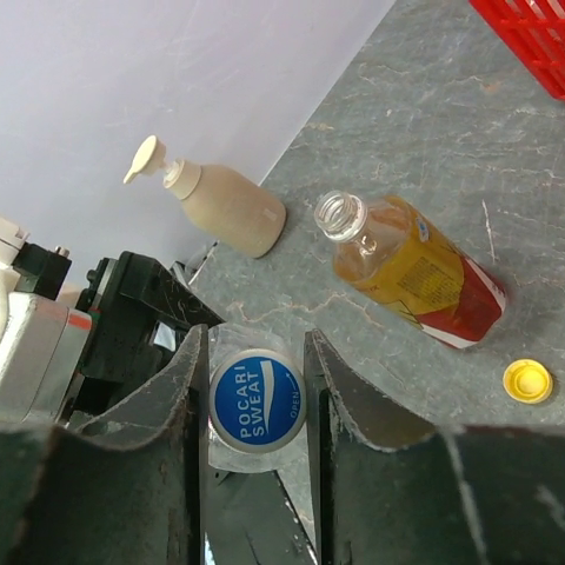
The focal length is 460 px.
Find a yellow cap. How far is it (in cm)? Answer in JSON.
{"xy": [526, 381], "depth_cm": 33.2}
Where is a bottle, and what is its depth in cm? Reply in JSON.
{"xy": [393, 256], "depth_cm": 29.1}
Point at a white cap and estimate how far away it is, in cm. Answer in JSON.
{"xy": [181, 173], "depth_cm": 53.8}
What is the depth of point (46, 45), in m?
0.585
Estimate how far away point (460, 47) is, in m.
0.516
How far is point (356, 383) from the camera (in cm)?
9.8
